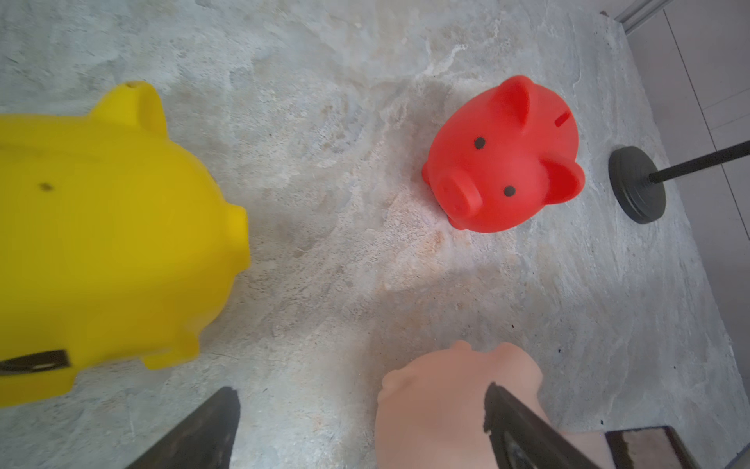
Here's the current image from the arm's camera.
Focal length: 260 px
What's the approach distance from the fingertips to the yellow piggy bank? 18 millimeters
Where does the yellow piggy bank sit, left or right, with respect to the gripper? left
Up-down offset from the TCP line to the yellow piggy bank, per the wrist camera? up 47 millimeters
